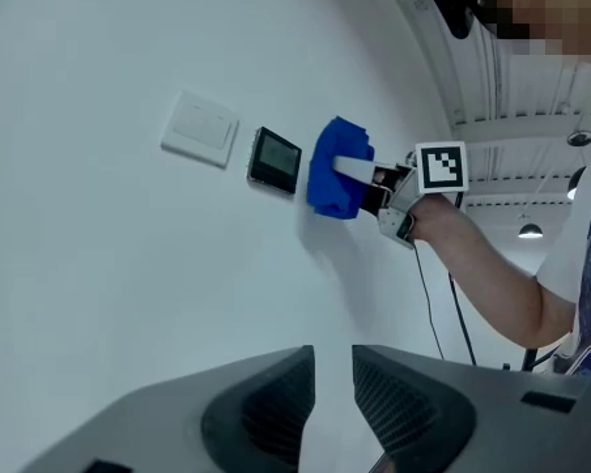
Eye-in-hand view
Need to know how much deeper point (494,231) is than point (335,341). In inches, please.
107.1 inches.
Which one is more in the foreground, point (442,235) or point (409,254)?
Point (442,235).
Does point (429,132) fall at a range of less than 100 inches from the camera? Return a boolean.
True
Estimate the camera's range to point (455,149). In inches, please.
7.6 inches.
